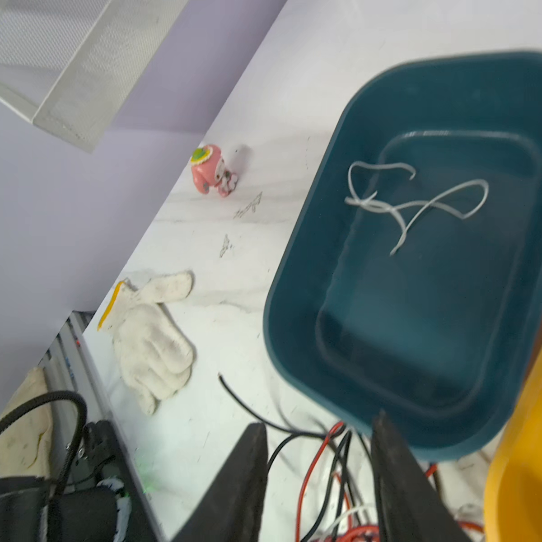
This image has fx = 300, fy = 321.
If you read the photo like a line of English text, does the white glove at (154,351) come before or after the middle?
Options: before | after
before
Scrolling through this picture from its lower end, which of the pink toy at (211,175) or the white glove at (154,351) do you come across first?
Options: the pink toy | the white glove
the white glove
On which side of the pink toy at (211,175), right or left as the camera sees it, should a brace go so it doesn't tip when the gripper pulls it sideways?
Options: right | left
right
